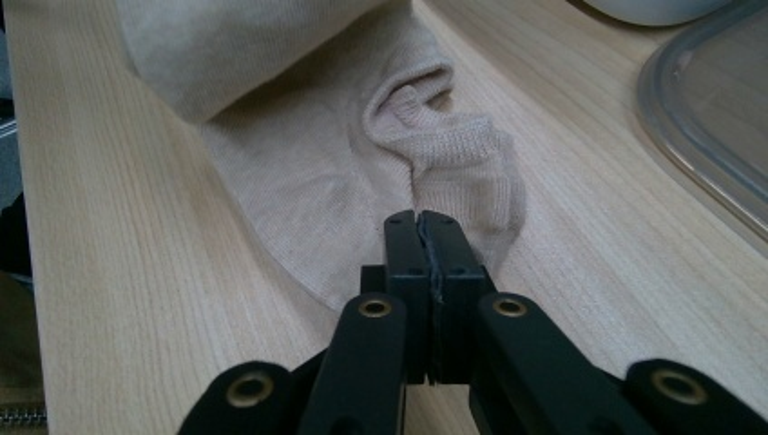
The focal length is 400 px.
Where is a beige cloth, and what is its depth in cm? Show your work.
Location: (337, 149)
Opposite edges: (268, 250), (467, 114)
Span in pixels = √((467 − 268)² + (250 − 114)²) = 241 px
Real span ≈ 7.4 cm
Depth = focal length × real span / span in pixels = 400 × 7.4 / 241 = 12.3 cm
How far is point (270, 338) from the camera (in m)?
0.113
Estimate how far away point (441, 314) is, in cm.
6.6
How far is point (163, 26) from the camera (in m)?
0.108
